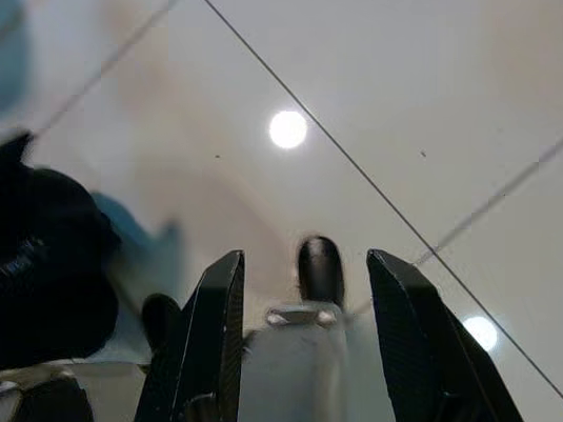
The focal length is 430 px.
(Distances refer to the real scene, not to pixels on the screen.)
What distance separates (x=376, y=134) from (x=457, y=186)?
0.452ft

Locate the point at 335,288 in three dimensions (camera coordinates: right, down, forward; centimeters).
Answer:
(7.7, 11.2, 61.9)

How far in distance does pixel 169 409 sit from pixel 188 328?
16 mm

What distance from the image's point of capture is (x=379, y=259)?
0.109 meters

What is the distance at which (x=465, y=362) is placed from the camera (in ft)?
0.249

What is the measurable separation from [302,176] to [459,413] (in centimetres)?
59.4

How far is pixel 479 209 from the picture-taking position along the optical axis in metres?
0.612

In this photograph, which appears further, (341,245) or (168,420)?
(341,245)

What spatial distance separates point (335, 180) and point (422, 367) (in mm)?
579

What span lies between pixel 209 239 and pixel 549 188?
1.638 feet

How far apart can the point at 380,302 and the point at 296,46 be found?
608 millimetres

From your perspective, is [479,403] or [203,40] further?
[203,40]

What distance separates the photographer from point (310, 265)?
625mm

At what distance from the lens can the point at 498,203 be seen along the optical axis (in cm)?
60.9

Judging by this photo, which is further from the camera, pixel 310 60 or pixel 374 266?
pixel 310 60

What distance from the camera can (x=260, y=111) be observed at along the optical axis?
2.174 feet

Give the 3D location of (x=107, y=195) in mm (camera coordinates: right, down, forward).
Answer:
(-289, -27, 697)

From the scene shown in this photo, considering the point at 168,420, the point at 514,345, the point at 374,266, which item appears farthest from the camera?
the point at 514,345

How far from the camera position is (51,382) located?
0.361 meters

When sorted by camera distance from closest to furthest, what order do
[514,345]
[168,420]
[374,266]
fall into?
[168,420] < [374,266] < [514,345]

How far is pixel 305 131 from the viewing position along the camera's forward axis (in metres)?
0.653

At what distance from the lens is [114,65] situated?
2.311 ft

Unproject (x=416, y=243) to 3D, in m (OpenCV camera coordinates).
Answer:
(0.194, 0.047, 0.620)
